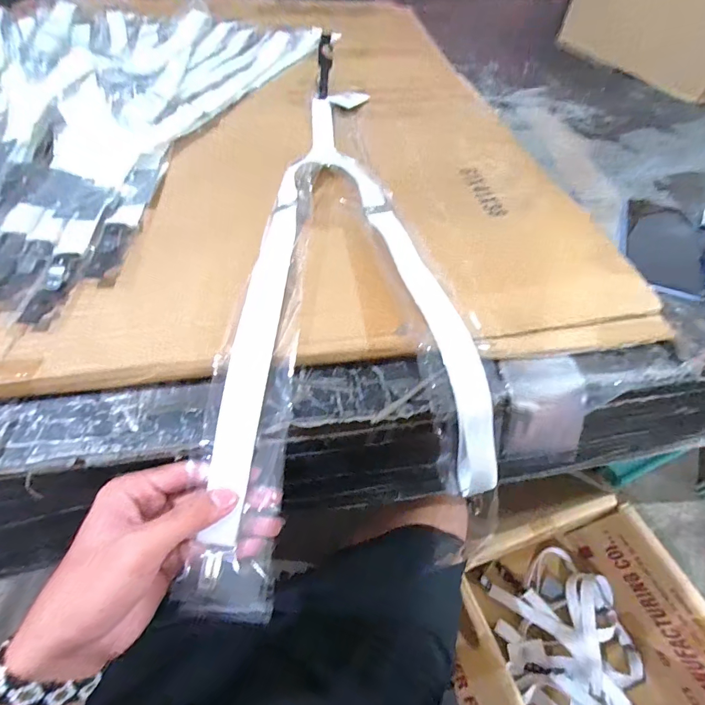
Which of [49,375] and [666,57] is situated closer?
[49,375]

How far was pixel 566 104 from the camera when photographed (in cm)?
63.8

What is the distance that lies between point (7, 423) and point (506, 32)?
1.04m

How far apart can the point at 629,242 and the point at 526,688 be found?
833 mm

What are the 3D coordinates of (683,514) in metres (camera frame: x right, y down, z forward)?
(0.831, 0.406, 0.983)

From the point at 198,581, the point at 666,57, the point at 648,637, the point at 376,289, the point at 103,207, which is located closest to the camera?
the point at 198,581

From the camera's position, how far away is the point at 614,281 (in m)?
0.36

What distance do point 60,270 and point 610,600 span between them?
1.11 meters

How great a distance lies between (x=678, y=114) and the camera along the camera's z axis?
0.64 m

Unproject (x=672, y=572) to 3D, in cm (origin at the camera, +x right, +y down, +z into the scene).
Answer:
(56.5, 38.9, 69.2)

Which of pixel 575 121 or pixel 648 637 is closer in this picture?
pixel 575 121

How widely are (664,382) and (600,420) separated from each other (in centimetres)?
8.6

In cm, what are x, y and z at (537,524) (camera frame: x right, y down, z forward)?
(35.4, 32.8, 74.7)

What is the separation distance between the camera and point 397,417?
29.7 cm

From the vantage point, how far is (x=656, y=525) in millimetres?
979

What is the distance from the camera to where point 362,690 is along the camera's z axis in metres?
0.33

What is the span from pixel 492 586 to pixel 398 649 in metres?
0.57

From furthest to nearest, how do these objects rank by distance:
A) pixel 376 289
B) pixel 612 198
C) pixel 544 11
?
pixel 544 11, pixel 612 198, pixel 376 289

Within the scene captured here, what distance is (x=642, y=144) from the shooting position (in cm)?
57.1

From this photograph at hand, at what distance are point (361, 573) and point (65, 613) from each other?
35.8cm

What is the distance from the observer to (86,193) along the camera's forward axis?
39.5 centimetres

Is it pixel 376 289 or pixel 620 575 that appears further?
pixel 620 575

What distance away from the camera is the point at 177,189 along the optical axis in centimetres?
43.3
